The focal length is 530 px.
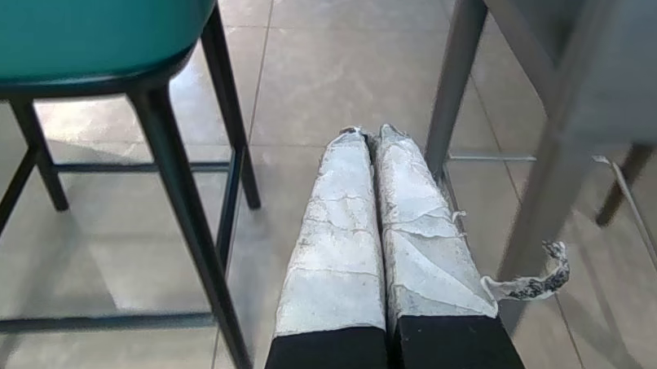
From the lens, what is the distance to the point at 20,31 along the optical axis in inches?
16.19

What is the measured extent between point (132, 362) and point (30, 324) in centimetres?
16.8

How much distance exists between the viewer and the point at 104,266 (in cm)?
97.5

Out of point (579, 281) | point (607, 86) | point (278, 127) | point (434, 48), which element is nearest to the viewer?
point (607, 86)

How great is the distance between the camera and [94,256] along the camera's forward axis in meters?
0.99

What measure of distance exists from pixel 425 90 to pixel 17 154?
1022 millimetres

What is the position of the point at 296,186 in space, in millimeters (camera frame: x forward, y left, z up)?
(1162, 73, -3)

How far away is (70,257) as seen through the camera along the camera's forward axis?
0.98 m

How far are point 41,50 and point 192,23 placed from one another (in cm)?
13.3

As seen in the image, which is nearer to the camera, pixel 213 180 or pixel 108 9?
pixel 108 9

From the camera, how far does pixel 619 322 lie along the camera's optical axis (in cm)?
93.0

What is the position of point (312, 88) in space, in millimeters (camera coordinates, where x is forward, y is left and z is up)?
(1446, 46, 265)

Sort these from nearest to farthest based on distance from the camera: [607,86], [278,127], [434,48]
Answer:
[607,86]
[278,127]
[434,48]

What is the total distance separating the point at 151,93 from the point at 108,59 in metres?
0.08

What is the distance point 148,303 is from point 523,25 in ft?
2.44

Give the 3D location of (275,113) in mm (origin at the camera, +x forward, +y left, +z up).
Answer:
(1354, 140, 183)

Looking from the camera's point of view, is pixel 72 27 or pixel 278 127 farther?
pixel 278 127

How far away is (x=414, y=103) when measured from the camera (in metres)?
1.41

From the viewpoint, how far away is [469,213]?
1.11 meters

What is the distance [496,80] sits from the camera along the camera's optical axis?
1.48 m

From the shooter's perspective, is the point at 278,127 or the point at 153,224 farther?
the point at 278,127

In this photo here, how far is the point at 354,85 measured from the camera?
4.783 feet

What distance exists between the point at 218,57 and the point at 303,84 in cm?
66.2
